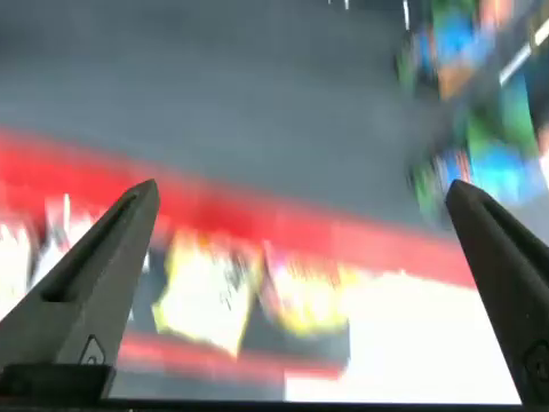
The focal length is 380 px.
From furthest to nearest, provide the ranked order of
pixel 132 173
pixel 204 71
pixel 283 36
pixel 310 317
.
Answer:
pixel 310 317 → pixel 283 36 → pixel 204 71 → pixel 132 173

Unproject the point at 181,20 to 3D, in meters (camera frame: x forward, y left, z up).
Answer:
(0.323, 0.081, 0.161)

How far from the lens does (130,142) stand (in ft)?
0.762

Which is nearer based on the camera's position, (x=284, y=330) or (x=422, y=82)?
(x=422, y=82)

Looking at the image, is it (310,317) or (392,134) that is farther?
(310,317)

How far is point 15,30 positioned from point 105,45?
58mm

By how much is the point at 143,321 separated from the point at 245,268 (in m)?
0.183

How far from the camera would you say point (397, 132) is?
324 mm

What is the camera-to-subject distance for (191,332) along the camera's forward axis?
22.81 inches

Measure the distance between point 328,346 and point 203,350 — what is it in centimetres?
21.4

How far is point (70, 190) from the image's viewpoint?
229mm

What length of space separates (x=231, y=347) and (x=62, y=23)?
48.7 centimetres

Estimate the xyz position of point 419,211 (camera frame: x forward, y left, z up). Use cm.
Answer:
(27.5, -10.7, -0.4)

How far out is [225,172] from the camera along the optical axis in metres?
0.241

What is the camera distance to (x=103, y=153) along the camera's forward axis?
0.222 metres

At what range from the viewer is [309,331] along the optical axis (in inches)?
25.47

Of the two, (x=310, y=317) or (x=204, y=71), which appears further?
(x=310, y=317)

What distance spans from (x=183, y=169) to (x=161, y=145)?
0.023 m

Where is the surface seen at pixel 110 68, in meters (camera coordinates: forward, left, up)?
(0.265, 0.117, 0.098)

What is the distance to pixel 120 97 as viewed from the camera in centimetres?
25.2

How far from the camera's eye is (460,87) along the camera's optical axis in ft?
1.295

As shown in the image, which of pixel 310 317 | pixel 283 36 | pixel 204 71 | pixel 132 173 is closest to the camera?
pixel 132 173

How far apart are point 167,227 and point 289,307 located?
400 mm
